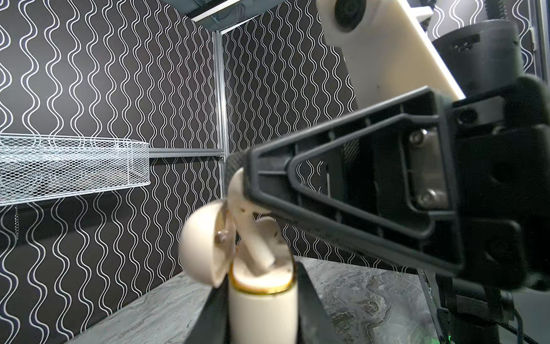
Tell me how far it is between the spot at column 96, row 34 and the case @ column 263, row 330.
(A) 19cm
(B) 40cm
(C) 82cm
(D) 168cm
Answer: (C) 82cm
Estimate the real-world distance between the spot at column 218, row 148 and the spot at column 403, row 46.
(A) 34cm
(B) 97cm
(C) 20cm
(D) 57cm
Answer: (B) 97cm
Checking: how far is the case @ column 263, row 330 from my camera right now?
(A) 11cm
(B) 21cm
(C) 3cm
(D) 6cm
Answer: (D) 6cm
